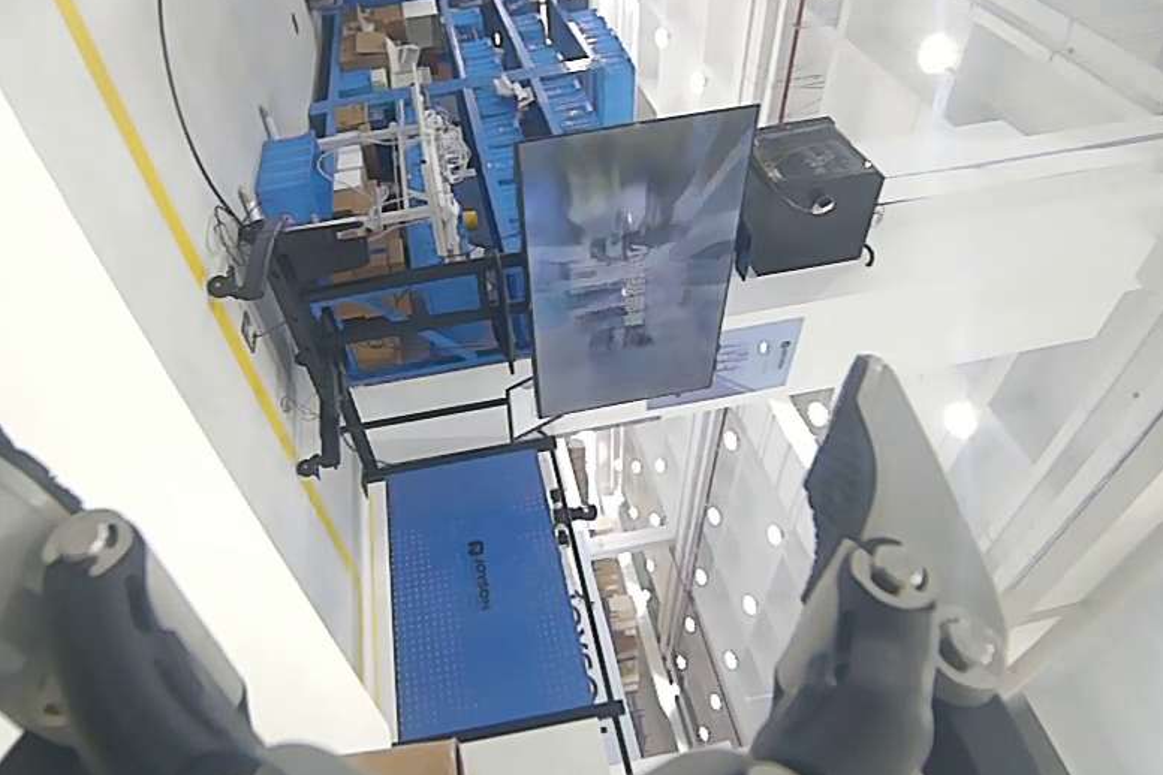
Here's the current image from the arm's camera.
Question: width of the blue board at pixel (479,597)? (in m)
Answer: 0.90 m

Question: dist the blue board at pixel (479,597) to the box at pixel (419,768)? (in m)
Answer: 3.50 m

Question: depth from camera for the blue board at pixel (479,597)
(in m)
Answer: 3.70 m

